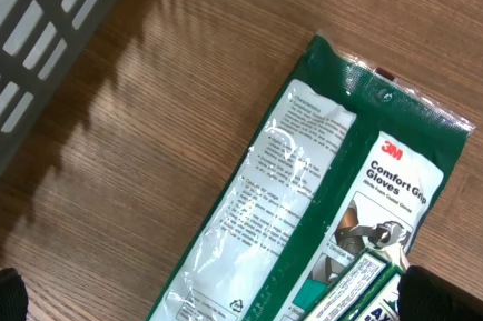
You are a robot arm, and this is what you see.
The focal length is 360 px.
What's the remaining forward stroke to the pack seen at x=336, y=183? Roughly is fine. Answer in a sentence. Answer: The approach depth from the fingertips to the pack seen at x=336, y=183 is about 5 inches.
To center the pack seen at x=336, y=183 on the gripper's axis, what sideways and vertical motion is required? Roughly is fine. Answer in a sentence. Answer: To line the gripper up with the pack seen at x=336, y=183 in its own frame, it should move 3 inches to the right and 2 inches down.
